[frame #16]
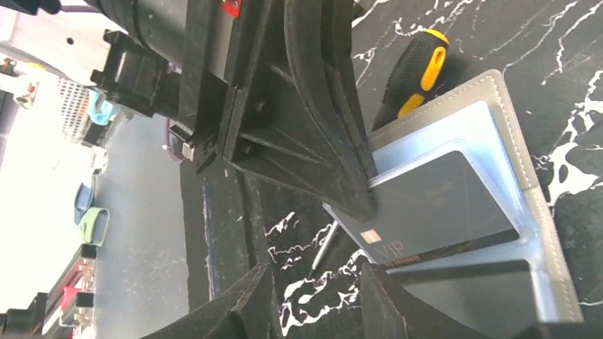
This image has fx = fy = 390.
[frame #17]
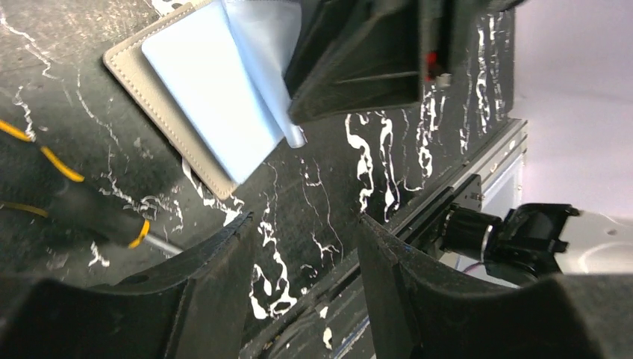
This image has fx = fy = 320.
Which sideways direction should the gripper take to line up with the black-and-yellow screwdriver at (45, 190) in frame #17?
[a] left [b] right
a
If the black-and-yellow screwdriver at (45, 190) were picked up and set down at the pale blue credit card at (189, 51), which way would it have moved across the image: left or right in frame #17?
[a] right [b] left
a
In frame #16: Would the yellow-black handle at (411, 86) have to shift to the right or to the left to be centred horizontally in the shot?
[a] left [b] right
a
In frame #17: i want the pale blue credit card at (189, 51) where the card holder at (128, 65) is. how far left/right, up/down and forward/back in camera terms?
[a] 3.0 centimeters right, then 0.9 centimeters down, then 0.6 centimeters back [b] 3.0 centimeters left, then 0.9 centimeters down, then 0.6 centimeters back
b
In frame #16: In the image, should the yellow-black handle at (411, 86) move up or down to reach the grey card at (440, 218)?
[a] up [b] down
b
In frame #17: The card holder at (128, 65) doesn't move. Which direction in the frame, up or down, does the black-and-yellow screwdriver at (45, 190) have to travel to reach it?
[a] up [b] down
a
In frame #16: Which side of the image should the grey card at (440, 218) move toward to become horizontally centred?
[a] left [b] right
a
